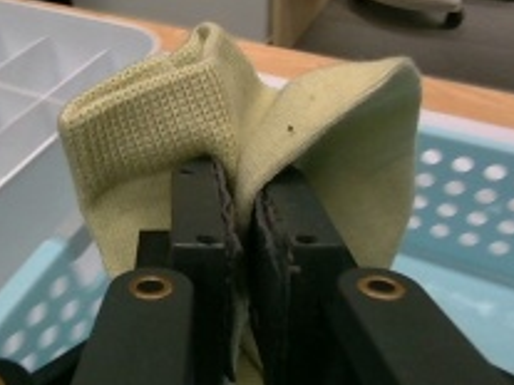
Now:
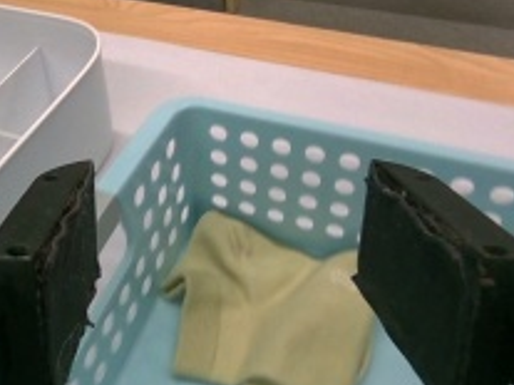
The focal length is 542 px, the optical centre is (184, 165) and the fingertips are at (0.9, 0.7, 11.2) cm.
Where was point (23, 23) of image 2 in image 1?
[98, 30]
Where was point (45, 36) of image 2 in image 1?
[114, 41]
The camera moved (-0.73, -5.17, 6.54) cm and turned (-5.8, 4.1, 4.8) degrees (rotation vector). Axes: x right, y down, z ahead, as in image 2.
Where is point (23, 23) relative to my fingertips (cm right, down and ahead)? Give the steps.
Match in image 1: (98, 30)
Lens distortion: small
Corrected for the turn = (98, 30) rotated by (5.8, -4.1, -4.8) degrees = (40, -23)
Disparity in y = -23 - 23 = -46 px
Pixels from centre = -23 - 165 = -188 px
Depth = (focal length * move down - pixels from centre * move ahead) / disparity = (542 * (-5.17) - (-188) * 6.54) / (-46) = (-2802.14 - (-1229.52)) / (-46) = -1572.62 / (-46) = 34.2 cm
Right of the camera = (x - centre x) * depth / focal length = (23 - 184) * 34.2 / 542 = -10.2 cm
Down from the camera = (y - centre y) * depth / focal length = (23 - 165) * 34.2 / 542 = -9.0 cm
From the fingertips = (right, down, depth) - fingertips = (-10.2, -9.0, 34.2) - (0.9, 0.7, 11.2) = (-11.1, -9.7, 23.0) cm
Would closing now pinch that exact spot? no
